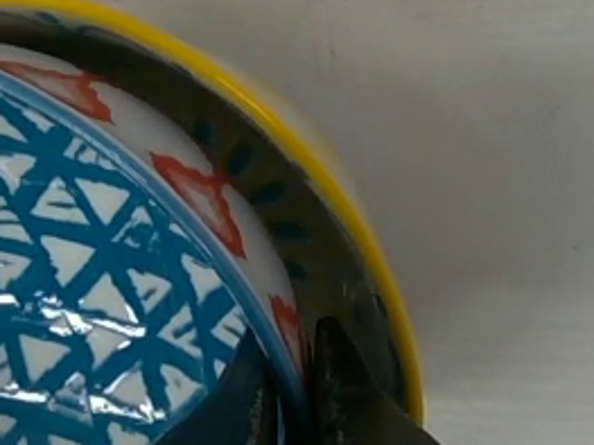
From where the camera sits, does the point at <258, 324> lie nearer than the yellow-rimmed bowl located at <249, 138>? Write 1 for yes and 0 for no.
1
